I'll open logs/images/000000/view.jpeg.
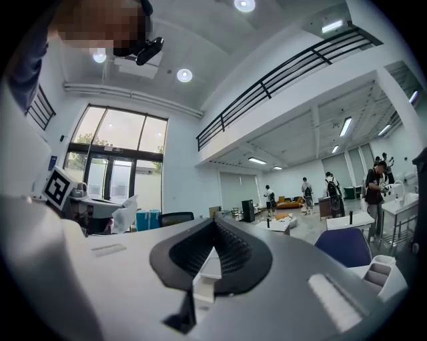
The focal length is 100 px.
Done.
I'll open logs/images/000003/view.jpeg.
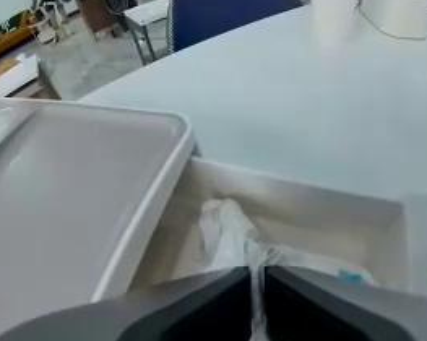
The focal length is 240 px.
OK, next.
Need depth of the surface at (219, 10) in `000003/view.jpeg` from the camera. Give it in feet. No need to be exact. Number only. 2
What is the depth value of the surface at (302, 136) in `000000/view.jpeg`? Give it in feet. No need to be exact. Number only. 8
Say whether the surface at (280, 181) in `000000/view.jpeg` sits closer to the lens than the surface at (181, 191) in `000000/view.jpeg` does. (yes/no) No.
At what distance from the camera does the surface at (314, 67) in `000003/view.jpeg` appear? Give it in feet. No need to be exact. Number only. 1
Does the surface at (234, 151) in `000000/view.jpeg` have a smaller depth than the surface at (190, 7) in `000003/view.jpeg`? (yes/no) No.
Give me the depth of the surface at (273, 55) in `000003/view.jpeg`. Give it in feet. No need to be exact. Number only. 1
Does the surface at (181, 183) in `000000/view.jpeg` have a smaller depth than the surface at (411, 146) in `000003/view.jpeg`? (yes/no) No.
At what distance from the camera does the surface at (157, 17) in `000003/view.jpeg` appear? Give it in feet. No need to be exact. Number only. 4
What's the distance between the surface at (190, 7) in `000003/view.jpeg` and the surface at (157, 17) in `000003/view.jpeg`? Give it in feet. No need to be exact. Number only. 3
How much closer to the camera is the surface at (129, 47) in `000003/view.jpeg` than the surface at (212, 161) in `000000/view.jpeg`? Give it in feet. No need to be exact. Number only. 5
